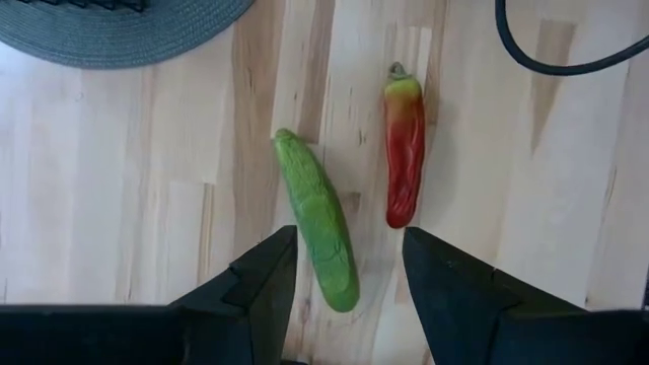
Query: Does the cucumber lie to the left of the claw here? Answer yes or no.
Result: yes
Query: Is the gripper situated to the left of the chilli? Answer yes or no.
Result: yes
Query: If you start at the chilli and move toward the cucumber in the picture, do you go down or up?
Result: down
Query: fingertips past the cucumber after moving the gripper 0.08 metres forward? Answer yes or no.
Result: no
